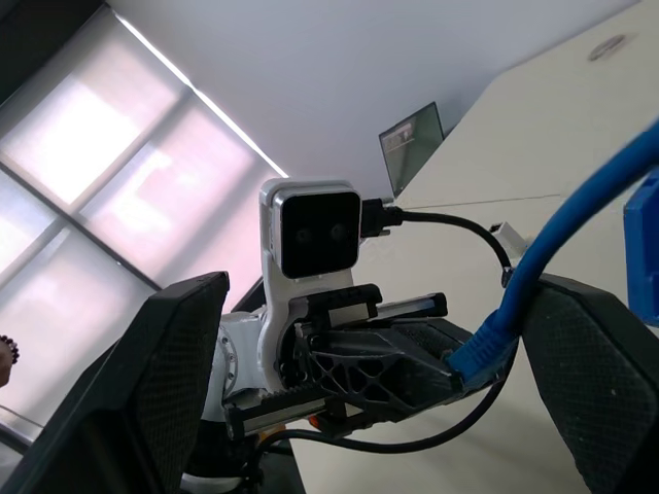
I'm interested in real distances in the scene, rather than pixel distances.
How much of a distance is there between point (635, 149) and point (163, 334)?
3.18 inches

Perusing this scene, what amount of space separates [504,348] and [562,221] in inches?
1.34

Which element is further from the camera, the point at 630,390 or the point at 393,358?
the point at 393,358

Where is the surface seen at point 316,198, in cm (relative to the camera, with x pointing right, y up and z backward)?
(-0.4, 2.1, -17.2)

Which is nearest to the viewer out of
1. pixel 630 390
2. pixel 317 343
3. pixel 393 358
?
pixel 630 390

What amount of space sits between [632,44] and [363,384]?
609 mm

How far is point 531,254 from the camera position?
0.261ft

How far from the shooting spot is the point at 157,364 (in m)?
0.06

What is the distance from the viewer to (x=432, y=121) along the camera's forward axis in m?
1.04

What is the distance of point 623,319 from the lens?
6.9 cm

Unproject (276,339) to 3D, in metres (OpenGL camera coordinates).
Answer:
(-0.023, -0.043, -0.192)

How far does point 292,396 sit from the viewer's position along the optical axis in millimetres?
169

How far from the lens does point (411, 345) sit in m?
0.11

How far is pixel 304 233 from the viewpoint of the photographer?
6.88 inches

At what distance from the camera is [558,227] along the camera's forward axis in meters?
0.07

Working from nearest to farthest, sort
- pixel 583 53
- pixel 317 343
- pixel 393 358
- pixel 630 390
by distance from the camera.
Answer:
pixel 630 390, pixel 393 358, pixel 317 343, pixel 583 53

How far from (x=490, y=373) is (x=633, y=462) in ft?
0.11

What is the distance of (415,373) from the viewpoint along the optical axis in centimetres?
10.1

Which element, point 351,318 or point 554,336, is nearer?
point 554,336

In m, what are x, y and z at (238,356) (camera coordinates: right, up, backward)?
(-0.052, -0.064, -0.242)

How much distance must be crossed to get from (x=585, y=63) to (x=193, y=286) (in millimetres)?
681

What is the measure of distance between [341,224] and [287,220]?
0.03 m

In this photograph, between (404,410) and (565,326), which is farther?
(404,410)
